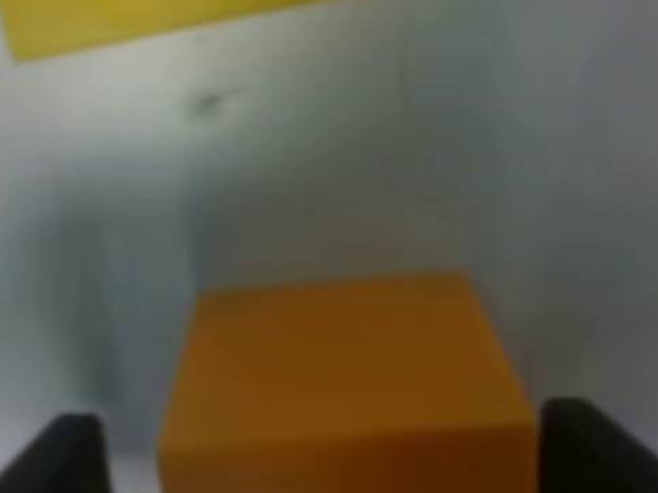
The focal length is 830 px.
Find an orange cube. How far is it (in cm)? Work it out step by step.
Position in the image: (352, 423)
Edge pixels: (166, 420), (535, 420)
Apparent size = 535 - 166 = 369 px
Actual size ≈ 4.0 cm
Distance = focal length * actual size / apparent size = 830 * 4.0 / 369 = 9.0 cm
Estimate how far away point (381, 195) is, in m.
0.116
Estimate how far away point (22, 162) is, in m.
0.114
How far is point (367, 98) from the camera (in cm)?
11.1
